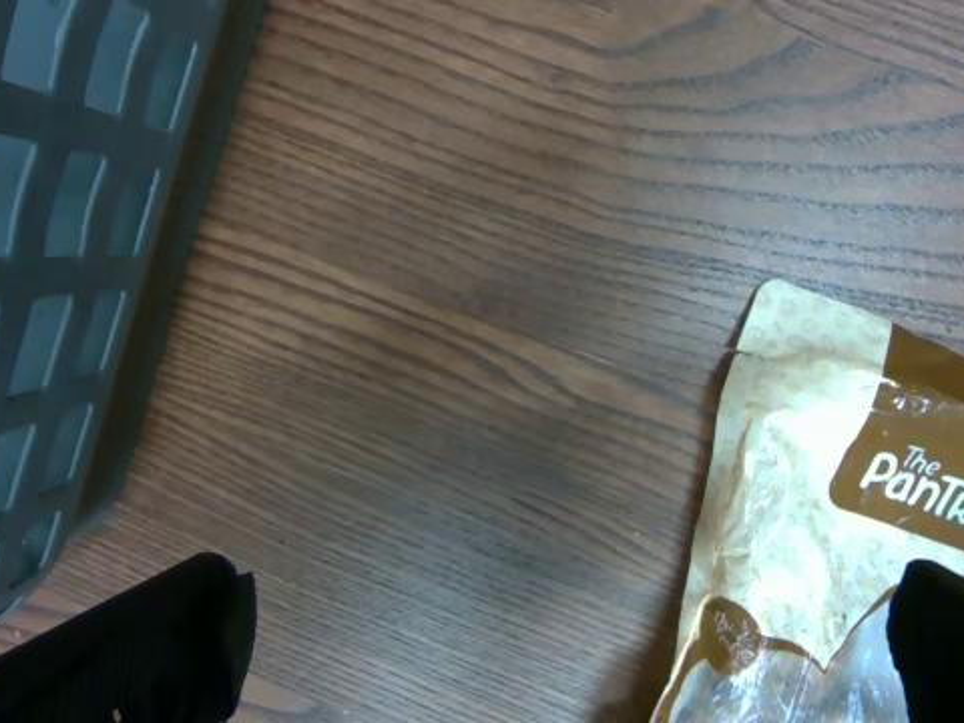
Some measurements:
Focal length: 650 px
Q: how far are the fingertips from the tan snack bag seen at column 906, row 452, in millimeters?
approximately 156 millimeters
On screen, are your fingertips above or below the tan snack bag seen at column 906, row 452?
below
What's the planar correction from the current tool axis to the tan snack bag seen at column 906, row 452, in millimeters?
right 111 millimeters / down 43 millimeters
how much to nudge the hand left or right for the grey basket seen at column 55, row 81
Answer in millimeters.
left 108 millimeters
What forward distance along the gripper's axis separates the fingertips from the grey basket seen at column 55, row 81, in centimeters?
approximately 8.2 centimeters
